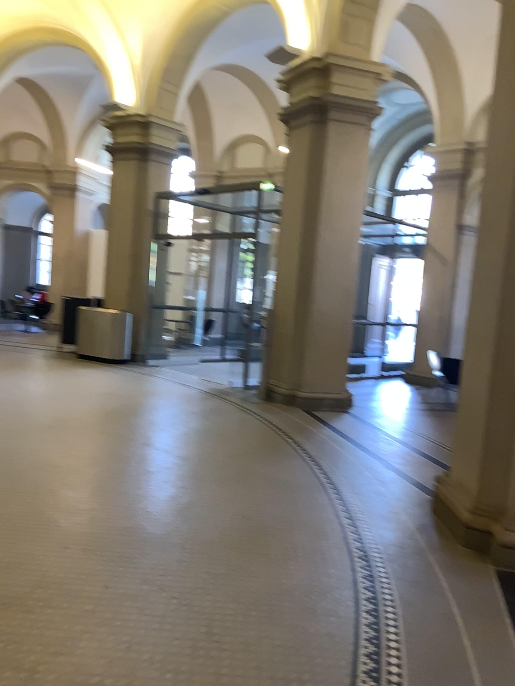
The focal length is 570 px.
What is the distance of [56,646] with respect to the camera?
237 centimetres

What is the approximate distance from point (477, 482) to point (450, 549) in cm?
47

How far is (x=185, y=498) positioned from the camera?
161 inches

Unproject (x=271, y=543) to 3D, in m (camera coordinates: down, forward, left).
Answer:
(1.27, 3.47, -0.09)

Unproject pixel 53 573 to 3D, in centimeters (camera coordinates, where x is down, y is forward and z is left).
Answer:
(122, 293, 104)

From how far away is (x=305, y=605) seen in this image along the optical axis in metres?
2.82

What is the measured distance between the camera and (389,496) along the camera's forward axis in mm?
4449

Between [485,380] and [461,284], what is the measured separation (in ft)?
2.64

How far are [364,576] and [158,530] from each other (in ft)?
4.17

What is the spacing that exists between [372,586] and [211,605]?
90cm

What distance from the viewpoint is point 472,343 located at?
12.3 feet

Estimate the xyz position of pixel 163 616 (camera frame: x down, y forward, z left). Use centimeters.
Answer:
(130, 264, 43)

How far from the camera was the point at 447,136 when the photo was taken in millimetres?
4211

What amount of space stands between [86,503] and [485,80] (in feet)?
13.2

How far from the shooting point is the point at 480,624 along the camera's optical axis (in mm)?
2799

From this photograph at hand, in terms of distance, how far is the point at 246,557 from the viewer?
327 cm

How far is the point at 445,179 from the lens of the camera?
14.1ft
